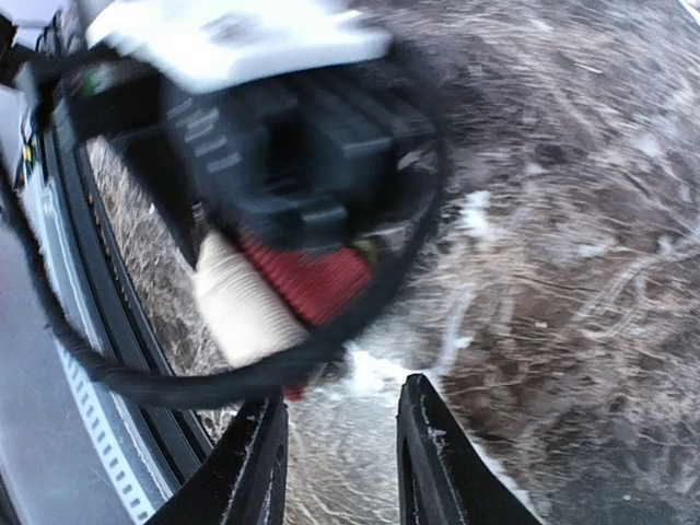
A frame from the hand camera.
### distance camera the spot at pixel (117, 176)
Options: 232.7 centimeters | 50.2 centimeters | 23.3 centimeters | 108.1 centimeters
23.3 centimeters

### distance camera the spot at pixel (138, 118)
Options: 9.2 centimeters | 5.0 centimeters | 2.8 centimeters | 16.8 centimeters
9.2 centimeters

### distance camera the spot at pixel (638, 243)
Options: 10.8 centimeters | 5.8 centimeters
10.8 centimeters

### distance camera the spot at pixel (90, 264)
Options: 6.4 centimeters | 12.4 centimeters | 3.3 centimeters | 24.0 centimeters
24.0 centimeters

### distance camera the spot at pixel (603, 91)
Options: 5.8 centimeters | 22.8 centimeters | 45.3 centimeters | 11.5 centimeters
11.5 centimeters

### distance camera the spot at pixel (592, 452)
Options: 110.8 centimeters | 10.7 centimeters | 23.3 centimeters | 50.9 centimeters
10.7 centimeters

### Please verify whether the lens is less than 4 centimeters from the spot at pixel (331, 235).
Options: No | Yes
No

